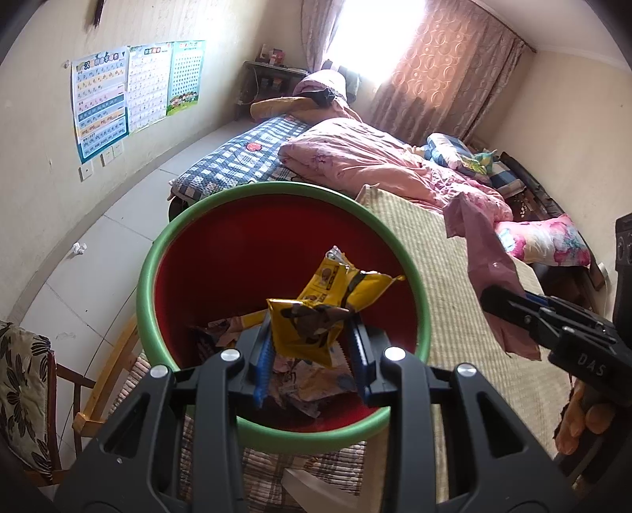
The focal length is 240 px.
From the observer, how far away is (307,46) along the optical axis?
2.005 m

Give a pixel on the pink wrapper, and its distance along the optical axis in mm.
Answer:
(486, 252), 132 mm

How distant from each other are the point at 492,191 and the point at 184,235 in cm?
191.2

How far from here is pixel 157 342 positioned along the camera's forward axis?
0.334 feet

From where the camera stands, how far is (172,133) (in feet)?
5.015

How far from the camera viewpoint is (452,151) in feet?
5.244

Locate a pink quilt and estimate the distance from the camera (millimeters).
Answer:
(375, 161), 1005 millimeters

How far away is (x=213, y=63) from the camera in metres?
1.504

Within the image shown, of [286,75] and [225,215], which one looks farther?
[286,75]

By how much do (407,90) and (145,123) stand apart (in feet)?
8.445

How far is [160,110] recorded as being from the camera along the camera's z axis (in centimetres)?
124.8

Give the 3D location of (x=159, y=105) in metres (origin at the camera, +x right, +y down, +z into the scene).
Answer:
(-1.071, -0.985, 1.217)

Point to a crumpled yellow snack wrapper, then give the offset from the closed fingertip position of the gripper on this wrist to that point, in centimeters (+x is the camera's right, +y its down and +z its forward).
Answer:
[316, 311], offset (0.1, -0.8, -3.0)

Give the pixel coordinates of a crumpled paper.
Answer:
[79, 248]

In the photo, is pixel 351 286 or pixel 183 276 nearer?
pixel 351 286

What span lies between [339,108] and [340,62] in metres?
1.319

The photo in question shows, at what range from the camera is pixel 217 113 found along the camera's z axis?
2023 mm

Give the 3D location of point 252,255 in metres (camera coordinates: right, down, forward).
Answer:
(-0.070, 0.009, 0.270)

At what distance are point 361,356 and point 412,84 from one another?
296.4 centimetres

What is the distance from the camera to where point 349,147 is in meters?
1.025

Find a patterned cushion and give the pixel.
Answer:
(23, 379)

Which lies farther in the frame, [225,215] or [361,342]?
[225,215]
